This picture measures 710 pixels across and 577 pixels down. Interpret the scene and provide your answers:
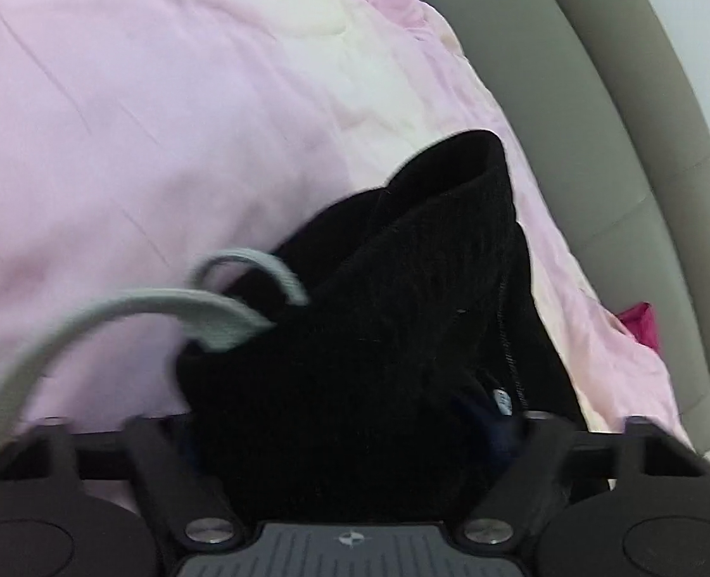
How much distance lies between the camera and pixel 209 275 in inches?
5.79

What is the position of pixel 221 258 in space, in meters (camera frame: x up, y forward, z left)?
(0.009, 0.145, 0.042)

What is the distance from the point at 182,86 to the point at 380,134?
0.545ft

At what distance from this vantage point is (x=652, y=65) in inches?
33.42

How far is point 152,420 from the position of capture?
0.306 feet

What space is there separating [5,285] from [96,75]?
0.081 metres

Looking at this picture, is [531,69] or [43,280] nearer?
[43,280]

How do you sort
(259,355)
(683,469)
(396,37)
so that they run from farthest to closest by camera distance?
1. (396,37)
2. (259,355)
3. (683,469)

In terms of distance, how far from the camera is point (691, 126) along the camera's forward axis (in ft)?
2.895

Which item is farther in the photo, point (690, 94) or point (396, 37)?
point (690, 94)

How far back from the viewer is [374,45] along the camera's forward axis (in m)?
0.377

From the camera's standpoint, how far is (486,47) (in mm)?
873

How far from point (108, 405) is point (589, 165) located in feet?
3.490

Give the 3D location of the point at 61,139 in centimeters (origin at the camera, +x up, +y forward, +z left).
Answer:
(4.4, 11.5, 8.7)

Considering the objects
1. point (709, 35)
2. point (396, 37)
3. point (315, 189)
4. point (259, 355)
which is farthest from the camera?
point (709, 35)

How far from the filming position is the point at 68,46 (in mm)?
123

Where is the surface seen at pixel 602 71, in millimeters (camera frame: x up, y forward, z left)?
(488, 883, -563)

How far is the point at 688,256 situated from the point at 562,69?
577mm

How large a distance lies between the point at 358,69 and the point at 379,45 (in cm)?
9.2

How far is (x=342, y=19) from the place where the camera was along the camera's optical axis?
34.5cm

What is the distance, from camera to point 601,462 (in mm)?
84

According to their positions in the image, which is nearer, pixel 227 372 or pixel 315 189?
pixel 227 372

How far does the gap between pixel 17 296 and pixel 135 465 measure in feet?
0.189
